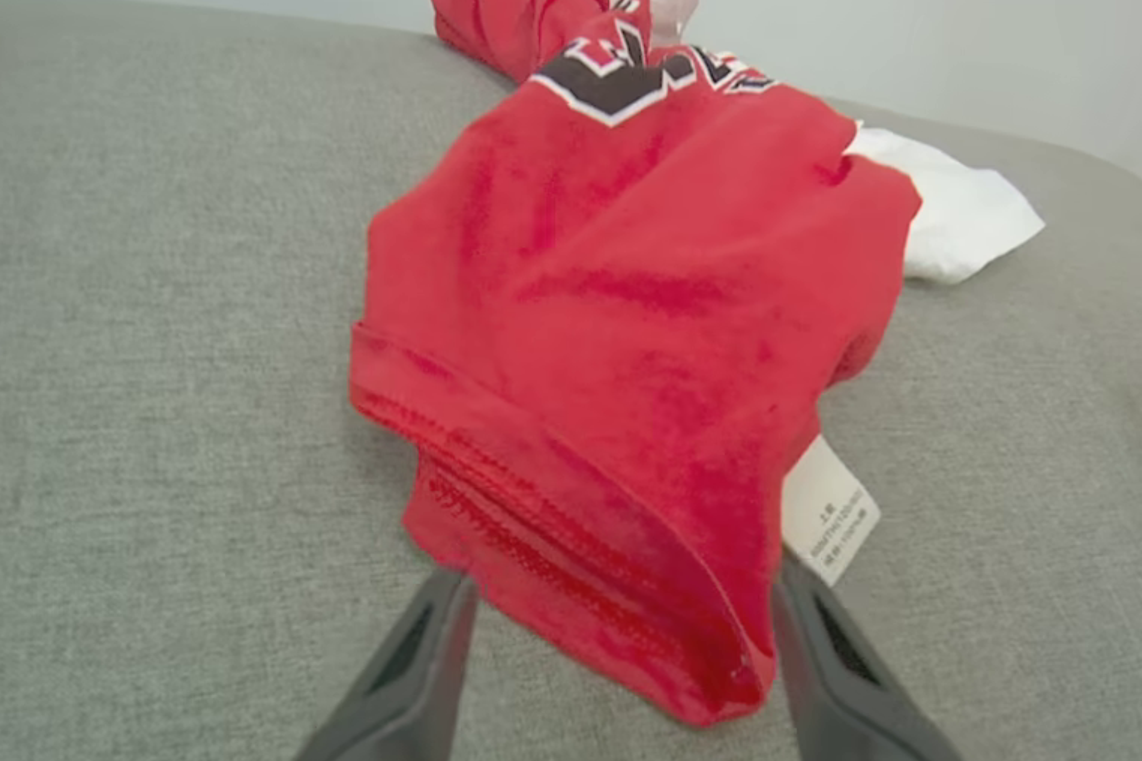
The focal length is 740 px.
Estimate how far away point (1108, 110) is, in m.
0.836
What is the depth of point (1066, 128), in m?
0.830
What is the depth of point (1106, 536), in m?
0.208
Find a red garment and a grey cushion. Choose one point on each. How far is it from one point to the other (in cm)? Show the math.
Red garment: pixel (635, 276), depth ≈ 17.6 cm
Grey cushion: pixel (35, 565), depth ≈ 12.7 cm
Gap across the image ≈ 12.5 cm
Depth gap = 17.6 - 12.7 = 4.9 cm
Straight-line distance = √(gap across the image² + depth gap²) = √(12.5² + 4.9²) = 13.4 cm
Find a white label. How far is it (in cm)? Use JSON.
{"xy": [827, 509], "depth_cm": 17.5}
